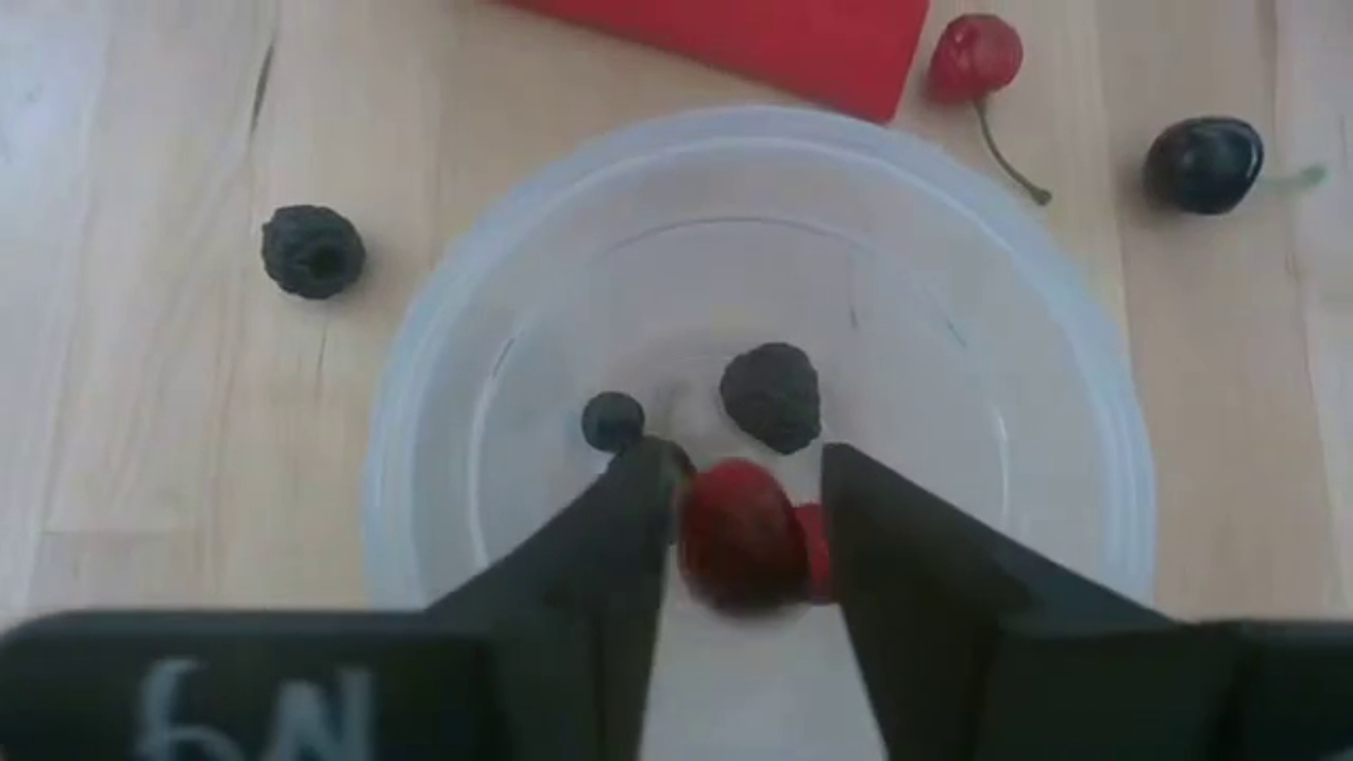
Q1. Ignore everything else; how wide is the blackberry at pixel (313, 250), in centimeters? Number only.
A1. 2.5

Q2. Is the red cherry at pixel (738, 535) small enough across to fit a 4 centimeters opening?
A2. Yep

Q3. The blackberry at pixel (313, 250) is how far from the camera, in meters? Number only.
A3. 0.169

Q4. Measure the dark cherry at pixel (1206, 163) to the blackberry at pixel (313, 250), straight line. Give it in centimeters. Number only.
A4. 22.7

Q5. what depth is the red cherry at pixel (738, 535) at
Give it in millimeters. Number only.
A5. 100

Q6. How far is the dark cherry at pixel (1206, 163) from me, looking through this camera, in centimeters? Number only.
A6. 17.5

